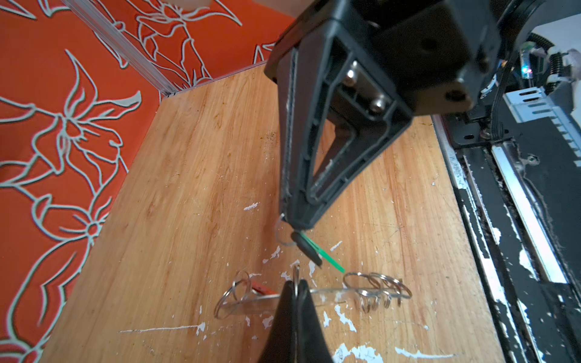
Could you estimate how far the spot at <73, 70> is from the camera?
Roughly 0.506m from the viewpoint.
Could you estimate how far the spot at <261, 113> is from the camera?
Roughly 0.458m from the viewpoint.
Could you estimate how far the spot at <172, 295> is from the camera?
Roughly 0.336m from the viewpoint.
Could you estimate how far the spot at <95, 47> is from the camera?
Roughly 0.553m from the viewpoint.
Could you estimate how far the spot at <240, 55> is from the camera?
Roughly 0.633m from the viewpoint.
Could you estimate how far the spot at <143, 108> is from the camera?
Roughly 0.653m from the viewpoint.
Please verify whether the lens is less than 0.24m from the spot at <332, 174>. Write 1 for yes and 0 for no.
1
